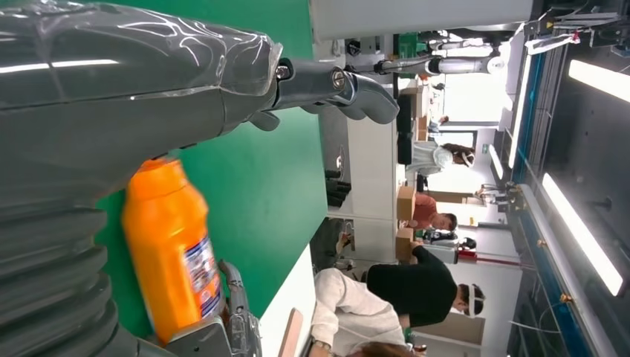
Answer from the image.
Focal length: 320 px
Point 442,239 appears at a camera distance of 3225 millimetres.
